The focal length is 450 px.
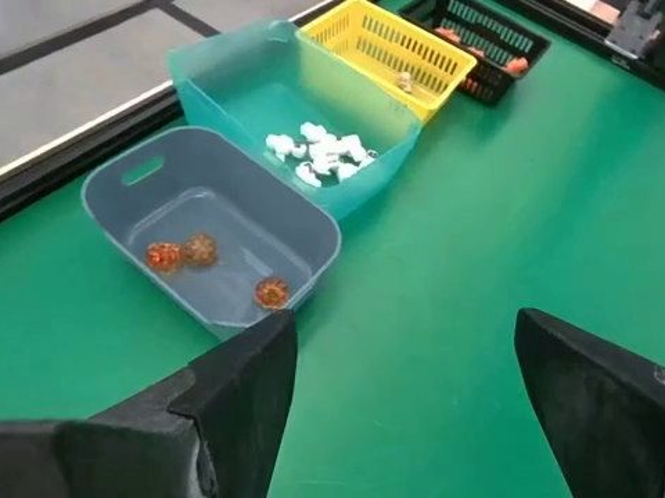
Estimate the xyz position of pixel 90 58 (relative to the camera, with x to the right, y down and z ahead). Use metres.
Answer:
(-0.820, -0.649, 1.587)

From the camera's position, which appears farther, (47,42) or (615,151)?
(47,42)

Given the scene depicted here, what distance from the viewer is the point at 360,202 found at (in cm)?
38.9

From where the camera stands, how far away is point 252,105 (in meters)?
0.445

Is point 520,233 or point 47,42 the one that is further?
point 47,42

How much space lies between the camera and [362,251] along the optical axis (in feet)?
1.230

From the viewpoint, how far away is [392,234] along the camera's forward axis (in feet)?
1.278

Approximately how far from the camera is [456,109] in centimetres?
50.4

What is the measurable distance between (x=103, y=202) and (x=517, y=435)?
326mm

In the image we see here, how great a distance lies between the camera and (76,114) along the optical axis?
1426mm

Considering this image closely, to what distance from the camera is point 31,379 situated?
283mm

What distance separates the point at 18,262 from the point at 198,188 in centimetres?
13.2

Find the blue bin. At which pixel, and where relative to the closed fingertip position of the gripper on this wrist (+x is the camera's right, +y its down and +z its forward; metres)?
[216,208], offset (-0.109, -0.053, 0.257)

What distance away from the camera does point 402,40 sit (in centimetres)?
49.0

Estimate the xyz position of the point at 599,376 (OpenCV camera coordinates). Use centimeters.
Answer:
(4.4, 2.1, 7.0)

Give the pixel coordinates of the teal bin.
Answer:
[251, 69]

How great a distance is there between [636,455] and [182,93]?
0.387 m

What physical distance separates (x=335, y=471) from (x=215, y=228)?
0.644 ft

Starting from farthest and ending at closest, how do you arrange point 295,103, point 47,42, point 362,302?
point 47,42, point 295,103, point 362,302
